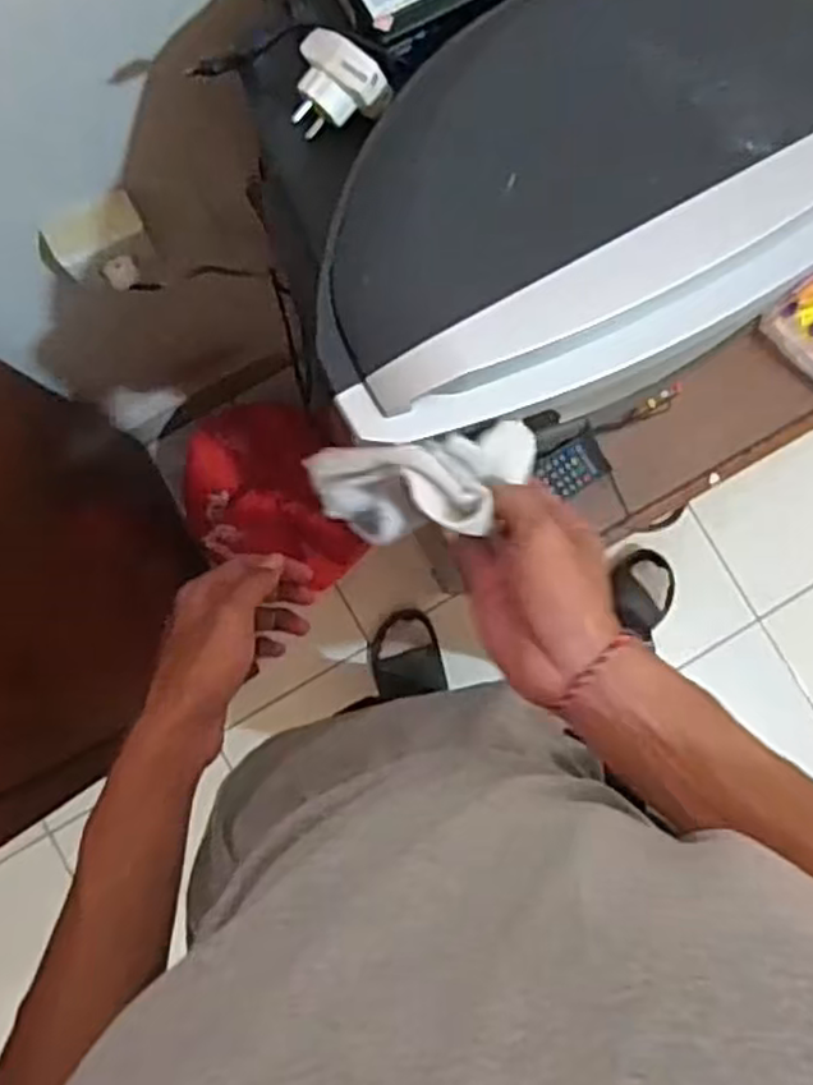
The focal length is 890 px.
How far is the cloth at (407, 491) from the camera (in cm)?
52.0
